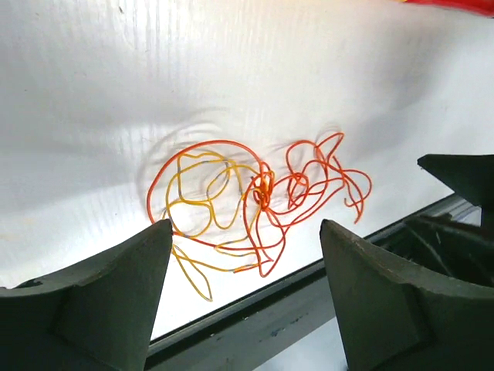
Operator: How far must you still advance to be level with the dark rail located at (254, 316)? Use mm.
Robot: about 24mm
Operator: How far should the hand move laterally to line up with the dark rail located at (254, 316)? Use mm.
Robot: right by 11mm
